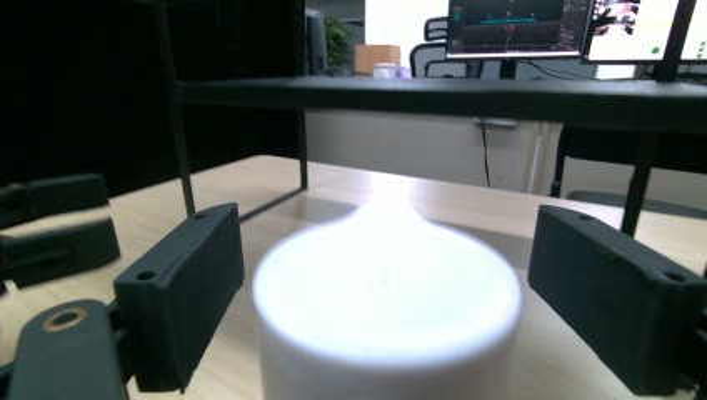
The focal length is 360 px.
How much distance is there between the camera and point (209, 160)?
63.08 inches

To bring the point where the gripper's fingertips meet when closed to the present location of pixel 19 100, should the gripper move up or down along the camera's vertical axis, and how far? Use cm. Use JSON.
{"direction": "up", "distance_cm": 29.3}

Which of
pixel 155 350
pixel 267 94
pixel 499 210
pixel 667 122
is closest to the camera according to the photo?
pixel 155 350

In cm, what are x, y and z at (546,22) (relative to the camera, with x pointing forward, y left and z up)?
(163.2, -87.3, 80.5)

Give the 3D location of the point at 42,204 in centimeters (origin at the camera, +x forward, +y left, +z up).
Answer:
(23.0, 19.9, -0.3)

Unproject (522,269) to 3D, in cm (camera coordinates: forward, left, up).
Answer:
(38.2, -17.9, -7.3)

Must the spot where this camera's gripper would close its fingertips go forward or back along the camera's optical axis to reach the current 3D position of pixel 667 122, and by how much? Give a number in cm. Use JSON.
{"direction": "forward", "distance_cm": 9.4}

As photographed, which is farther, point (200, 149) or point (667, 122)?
point (200, 149)

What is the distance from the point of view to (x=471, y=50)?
1.813 metres

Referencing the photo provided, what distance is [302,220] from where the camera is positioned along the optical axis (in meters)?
0.502

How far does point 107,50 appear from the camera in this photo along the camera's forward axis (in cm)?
120.4

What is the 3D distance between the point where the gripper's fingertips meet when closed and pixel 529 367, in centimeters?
23.0

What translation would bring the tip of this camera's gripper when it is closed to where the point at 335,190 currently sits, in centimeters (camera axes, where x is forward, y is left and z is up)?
(51.2, 3.8, 2.2)

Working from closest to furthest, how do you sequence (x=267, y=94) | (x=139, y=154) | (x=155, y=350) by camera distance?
(x=155, y=350)
(x=267, y=94)
(x=139, y=154)

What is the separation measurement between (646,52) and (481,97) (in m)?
1.675

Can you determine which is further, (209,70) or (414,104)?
(209,70)

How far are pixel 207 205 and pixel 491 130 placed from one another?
4.359 feet

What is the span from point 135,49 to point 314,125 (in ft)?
2.973

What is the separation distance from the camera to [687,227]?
0.468m

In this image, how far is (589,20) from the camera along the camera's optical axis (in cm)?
152.7

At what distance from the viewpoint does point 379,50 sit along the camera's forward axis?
3.716 meters

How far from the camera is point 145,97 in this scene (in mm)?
1340

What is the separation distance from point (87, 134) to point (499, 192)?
130.0 cm

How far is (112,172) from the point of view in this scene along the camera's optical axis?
1.301m

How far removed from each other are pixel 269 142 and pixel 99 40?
710mm

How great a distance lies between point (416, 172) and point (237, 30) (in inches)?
39.85

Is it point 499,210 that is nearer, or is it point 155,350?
point 155,350
